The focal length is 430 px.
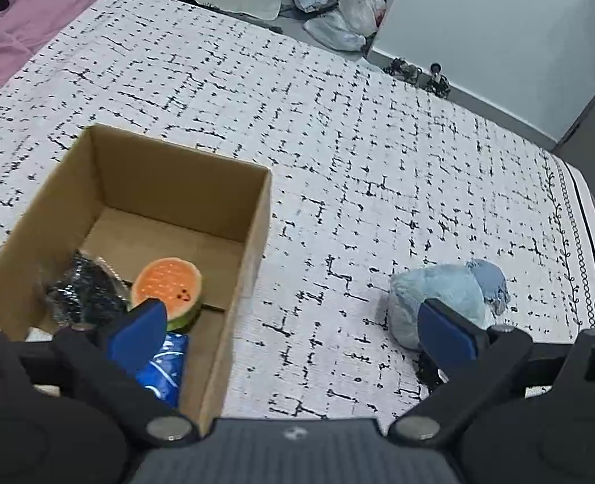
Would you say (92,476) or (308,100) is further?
(308,100)

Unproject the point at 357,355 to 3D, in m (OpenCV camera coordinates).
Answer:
(0.051, 0.097, 0.354)

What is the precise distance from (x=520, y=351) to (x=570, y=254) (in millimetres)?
558

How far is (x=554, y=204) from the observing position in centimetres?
57.8

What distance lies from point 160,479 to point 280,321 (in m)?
0.299

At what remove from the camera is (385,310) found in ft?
1.286

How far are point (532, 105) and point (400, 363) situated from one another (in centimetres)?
157.9

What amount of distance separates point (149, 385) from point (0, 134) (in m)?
0.341

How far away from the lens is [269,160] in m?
0.471

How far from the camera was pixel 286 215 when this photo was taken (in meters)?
0.427

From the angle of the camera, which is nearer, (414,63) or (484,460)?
(484,460)

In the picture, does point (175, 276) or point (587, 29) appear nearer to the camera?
point (175, 276)

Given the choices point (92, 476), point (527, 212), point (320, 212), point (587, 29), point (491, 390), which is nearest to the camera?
point (92, 476)

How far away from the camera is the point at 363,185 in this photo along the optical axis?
0.486 metres

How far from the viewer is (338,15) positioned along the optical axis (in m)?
1.510

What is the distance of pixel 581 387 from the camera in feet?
0.209

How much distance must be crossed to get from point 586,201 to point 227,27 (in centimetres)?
67.4

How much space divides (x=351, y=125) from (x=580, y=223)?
15.73 inches

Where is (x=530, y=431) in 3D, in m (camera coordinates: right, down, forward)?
(0.037, 0.031, 0.056)

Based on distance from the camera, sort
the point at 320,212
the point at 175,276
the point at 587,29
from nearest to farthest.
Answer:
the point at 175,276
the point at 320,212
the point at 587,29

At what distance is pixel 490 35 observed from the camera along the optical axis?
4.399 feet

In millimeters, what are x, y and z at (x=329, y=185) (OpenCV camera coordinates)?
(36, -63, 469)

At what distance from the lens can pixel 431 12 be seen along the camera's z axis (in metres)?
1.349
